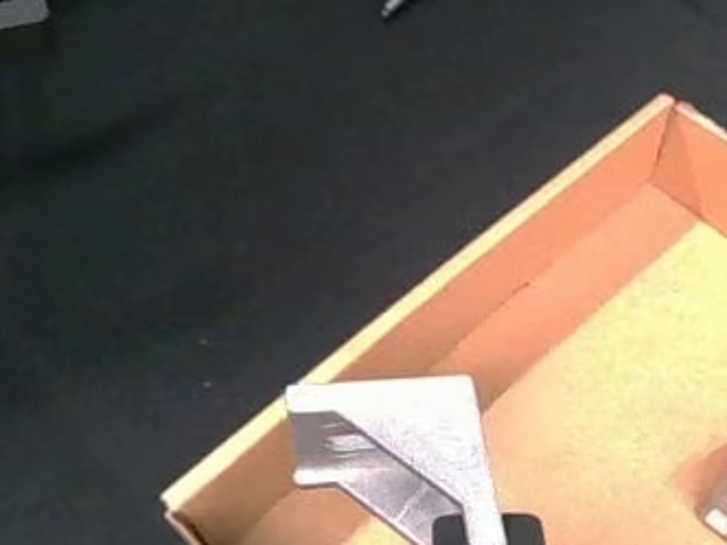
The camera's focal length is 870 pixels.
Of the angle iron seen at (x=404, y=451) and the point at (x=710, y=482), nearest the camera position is the angle iron seen at (x=404, y=451).
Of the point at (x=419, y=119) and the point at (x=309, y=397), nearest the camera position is the point at (x=309, y=397).
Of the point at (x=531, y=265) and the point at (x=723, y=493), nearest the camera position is the point at (x=723, y=493).
